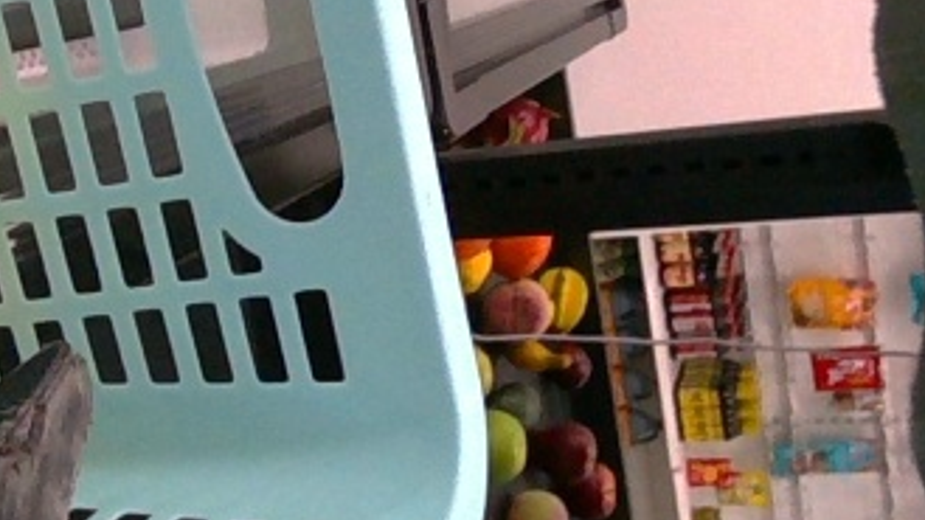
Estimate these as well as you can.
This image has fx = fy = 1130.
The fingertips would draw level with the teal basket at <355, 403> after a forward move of 6 in.
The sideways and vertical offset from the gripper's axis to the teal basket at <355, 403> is 1 in left and 5 in down.
